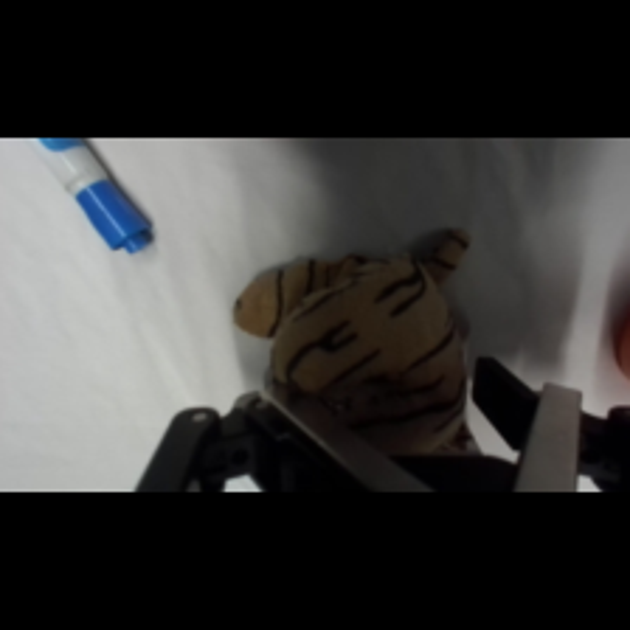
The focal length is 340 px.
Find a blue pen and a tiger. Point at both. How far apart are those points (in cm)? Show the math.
Blue pen: pixel (74, 161), depth ≈ 13.2 cm
Tiger: pixel (378, 344), depth ≈ 10.9 cm
Gap across the image ≈ 13.3 cm
Depth gap = 13.2 - 10.9 = 2.3 cm
Distance = √(gap across the image² + depth gap²) = √(13.3² + 2.3²) = 13.5 cm
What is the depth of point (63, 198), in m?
0.152
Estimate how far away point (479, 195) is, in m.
0.137
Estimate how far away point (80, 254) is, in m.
0.160
